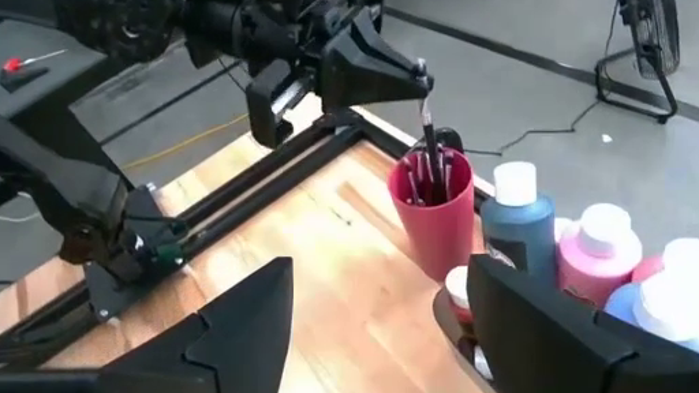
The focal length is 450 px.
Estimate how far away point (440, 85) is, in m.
2.130
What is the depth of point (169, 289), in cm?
56.5
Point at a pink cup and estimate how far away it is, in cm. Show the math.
Location: (438, 224)
Opposite edges: (404, 227), (473, 204)
Apparent size = √((473 − 404)² + (227 − 204)²) = 73 px
True size ≈ 6.4 cm
Distance from the camera = focal length × true size ÷ apparent size = 450 × 6.4 ÷ 73 = 39.5 cm
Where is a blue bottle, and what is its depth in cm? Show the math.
Location: (518, 214)
Opposite edges: (483, 227), (554, 222)
Apparent size = √((554 − 483)² + (227 − 222)²) = 71 px
True size ≈ 4.6 cm
Distance from the camera = focal length × true size ÷ apparent size = 450 × 4.6 ÷ 71 = 29.2 cm
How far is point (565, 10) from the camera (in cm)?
226.7
